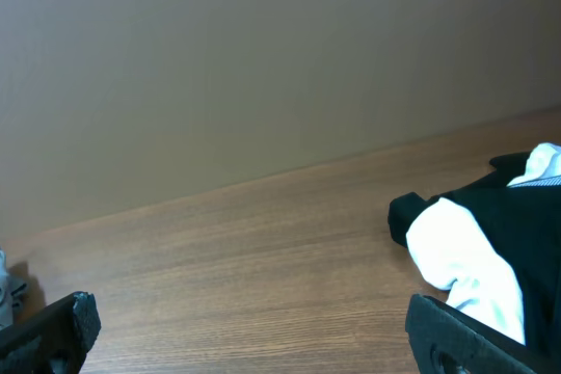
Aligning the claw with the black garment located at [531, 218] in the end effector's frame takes 27 cm to the right and 9 cm down.
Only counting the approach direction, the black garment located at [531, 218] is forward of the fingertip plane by 21 cm.
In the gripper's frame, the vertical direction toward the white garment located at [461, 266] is down.
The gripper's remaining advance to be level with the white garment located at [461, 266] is 16 cm.
